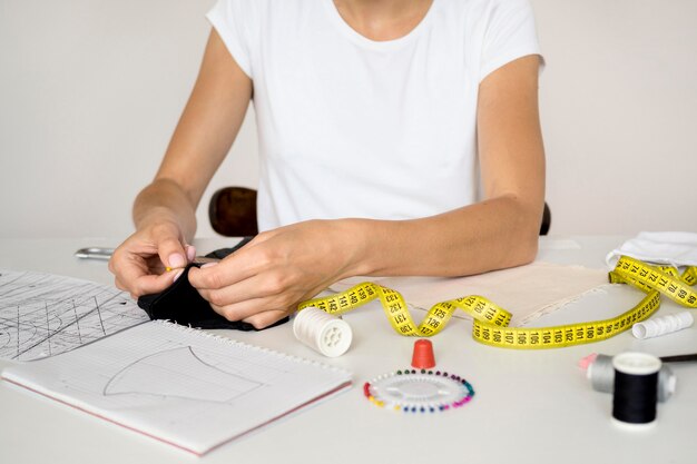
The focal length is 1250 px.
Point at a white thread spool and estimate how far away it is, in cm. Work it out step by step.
Location: (663, 325)
Edges: (631, 332), (693, 318)
Apparent span = √((693 − 631)² + (332 − 318)²) = 64 px
Actual span ≈ 5.5 cm
Depth = focal length × actual span / apparent span = 1250 × 5.5 / 64 = 107.4 cm
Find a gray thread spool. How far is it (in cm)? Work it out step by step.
Location: (607, 377)
Edges: (586, 372), (675, 385)
Apparent span = √((675 − 586)² + (385 − 372)²) = 90 px
Actual span ≈ 6.9 cm
Depth = focal length × actual span / apparent span = 1250 × 6.9 / 90 = 95.8 cm
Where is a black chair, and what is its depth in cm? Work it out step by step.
Location: (242, 210)
Edges: (208, 210), (549, 220)
Apparent span = √((549 − 208)² + (220 − 210)²) = 341 px
Actual span ≈ 48.2 cm
Depth = focal length × actual span / apparent span = 1250 × 48.2 / 341 = 176.7 cm
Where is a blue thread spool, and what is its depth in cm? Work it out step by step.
Location: (635, 388)
Edges: (634, 427), (637, 353)
Apparent span = √((637 − 634)² + (427 − 353)²) = 74 px
Actual span ≈ 5.4 cm
Depth = focal length × actual span / apparent span = 1250 × 5.4 / 74 = 91.2 cm
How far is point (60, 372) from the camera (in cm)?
101.4
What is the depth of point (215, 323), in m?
1.140
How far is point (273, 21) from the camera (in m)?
1.627
